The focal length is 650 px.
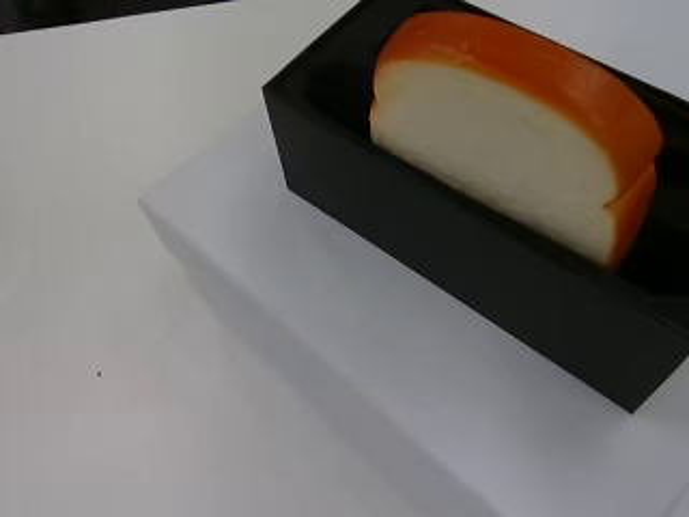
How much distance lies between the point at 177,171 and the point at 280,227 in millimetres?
72

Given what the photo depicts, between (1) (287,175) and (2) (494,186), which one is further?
(1) (287,175)

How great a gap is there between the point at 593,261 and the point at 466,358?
7.7 cm

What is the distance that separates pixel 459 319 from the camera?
29.6cm

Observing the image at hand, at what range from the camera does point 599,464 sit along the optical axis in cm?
25.8

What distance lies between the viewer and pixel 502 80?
0.666 ft

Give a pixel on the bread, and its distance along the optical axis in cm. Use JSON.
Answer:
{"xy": [517, 134], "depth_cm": 21.4}

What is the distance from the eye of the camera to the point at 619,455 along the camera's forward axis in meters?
0.259

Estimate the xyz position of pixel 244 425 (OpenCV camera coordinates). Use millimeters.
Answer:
(-61, 99, 389)

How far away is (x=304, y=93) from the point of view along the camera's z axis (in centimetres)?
28.3

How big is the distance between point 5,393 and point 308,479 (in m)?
0.199

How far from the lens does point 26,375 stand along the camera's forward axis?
41.4cm

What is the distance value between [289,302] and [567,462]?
13.8 centimetres

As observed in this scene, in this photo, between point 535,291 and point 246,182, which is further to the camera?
point 246,182

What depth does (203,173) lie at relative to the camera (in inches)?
13.93

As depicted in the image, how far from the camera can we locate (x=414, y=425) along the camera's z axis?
0.907 feet

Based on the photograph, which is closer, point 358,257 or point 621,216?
point 621,216

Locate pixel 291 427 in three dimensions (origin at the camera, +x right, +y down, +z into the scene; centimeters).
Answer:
(-3.3, 10.0, 38.7)
